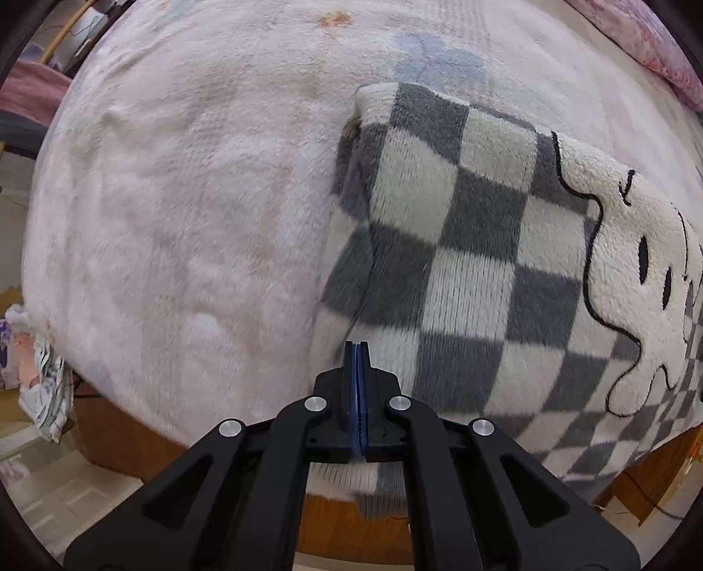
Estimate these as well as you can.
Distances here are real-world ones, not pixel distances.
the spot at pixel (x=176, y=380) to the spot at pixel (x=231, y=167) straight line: 174 mm
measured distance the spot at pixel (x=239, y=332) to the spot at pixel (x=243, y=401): 55 mm
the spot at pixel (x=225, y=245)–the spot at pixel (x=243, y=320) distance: 54 mm
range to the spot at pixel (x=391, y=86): 183 mm
